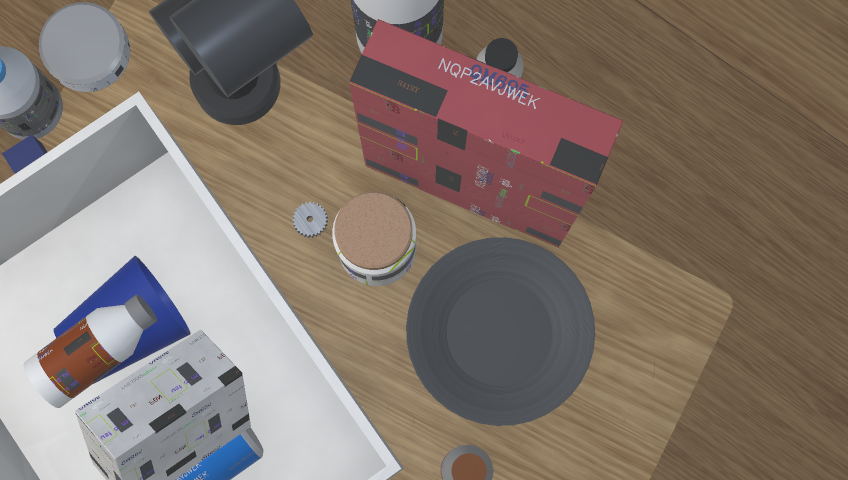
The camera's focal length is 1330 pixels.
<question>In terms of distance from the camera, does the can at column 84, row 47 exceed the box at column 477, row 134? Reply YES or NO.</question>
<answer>YES</answer>
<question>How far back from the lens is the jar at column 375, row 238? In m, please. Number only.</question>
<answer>1.21</answer>
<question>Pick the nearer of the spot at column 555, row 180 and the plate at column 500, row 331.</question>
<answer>spot at column 555, row 180</answer>
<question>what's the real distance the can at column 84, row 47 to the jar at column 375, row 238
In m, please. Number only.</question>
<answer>0.36</answer>
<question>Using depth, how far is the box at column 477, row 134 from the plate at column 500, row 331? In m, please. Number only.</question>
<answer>0.32</answer>
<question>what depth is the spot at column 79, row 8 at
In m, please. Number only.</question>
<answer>1.32</answer>
